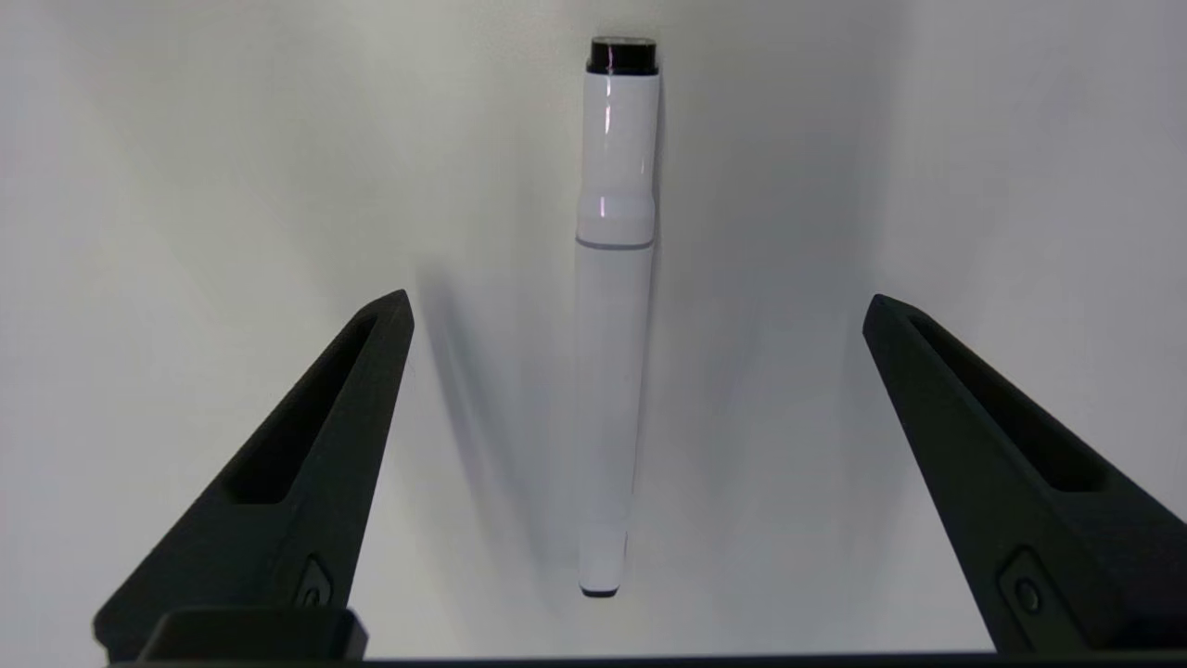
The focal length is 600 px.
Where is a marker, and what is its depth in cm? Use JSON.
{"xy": [616, 205], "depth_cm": 12.3}
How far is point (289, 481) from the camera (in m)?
0.082
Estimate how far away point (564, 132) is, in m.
0.123
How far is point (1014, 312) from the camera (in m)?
0.142
